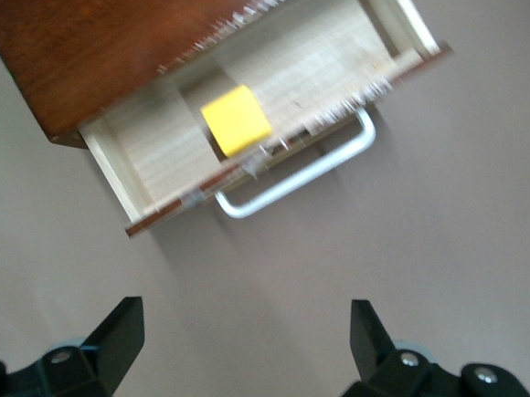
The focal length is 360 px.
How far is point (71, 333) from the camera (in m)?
0.50
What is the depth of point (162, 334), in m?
0.50
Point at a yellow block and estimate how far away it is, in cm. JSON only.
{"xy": [236, 119], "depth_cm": 32.7}
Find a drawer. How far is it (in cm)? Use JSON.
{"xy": [321, 49], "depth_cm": 37.1}
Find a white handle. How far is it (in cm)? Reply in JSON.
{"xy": [364, 141], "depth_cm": 34.3}
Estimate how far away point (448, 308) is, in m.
0.48
